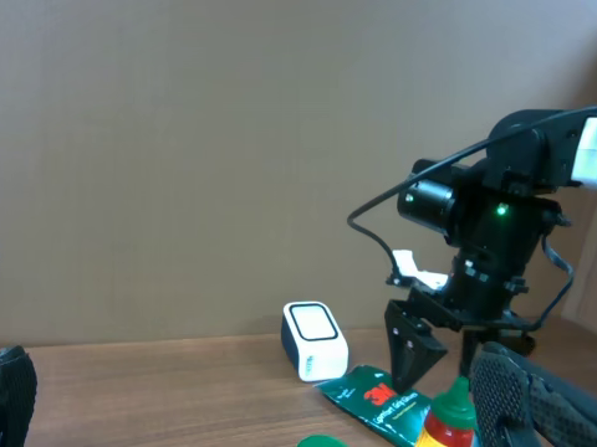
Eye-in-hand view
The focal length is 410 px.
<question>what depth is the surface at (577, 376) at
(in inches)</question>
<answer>Looks like 31.6 in.</answer>
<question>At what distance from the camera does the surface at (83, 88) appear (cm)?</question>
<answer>I'd say 56.2 cm.</answer>
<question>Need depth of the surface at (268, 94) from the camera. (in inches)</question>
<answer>The surface at (268, 94) sits about 26.0 in away.</answer>
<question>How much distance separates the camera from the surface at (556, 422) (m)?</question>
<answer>The surface at (556, 422) sits about 0.068 m away.</answer>
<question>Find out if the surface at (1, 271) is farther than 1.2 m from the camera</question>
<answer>No.</answer>
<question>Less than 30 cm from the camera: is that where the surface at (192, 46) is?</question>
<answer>No.</answer>
